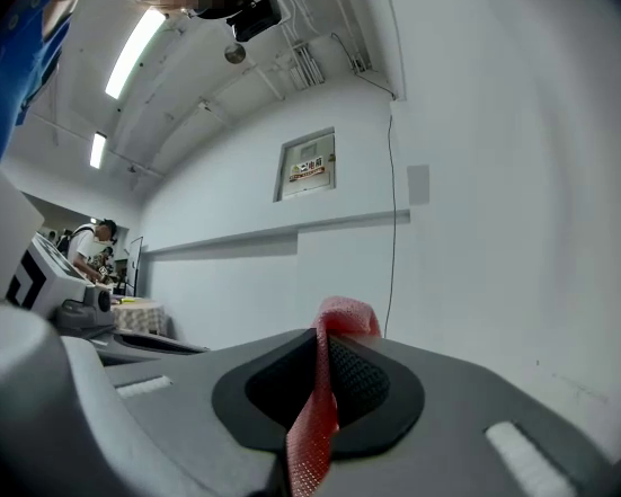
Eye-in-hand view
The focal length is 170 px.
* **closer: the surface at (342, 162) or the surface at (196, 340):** surface at (342, 162)
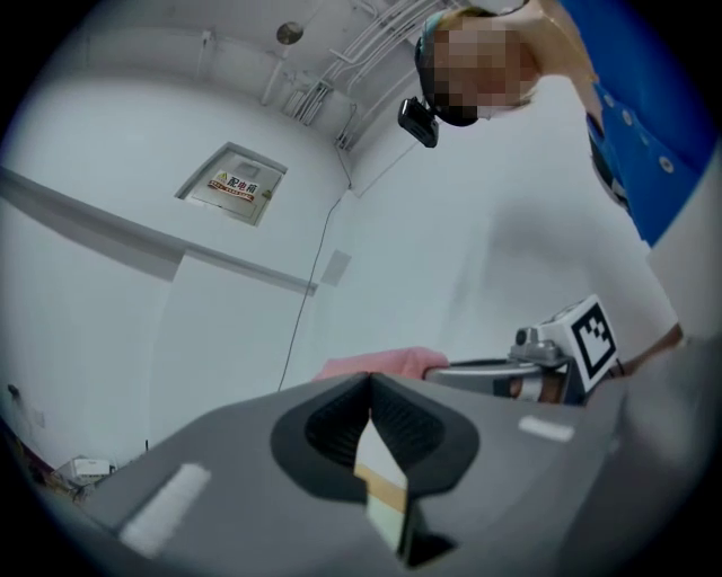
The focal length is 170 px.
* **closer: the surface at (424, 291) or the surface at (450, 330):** surface at (450, 330)
